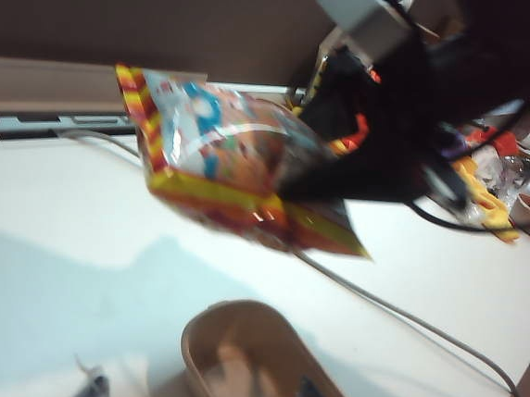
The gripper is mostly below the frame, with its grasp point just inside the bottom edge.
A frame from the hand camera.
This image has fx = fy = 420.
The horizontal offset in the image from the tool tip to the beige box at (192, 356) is 33 mm left.
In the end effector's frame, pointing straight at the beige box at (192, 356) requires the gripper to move down.
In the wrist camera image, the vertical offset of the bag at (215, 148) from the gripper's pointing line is 8 mm up.
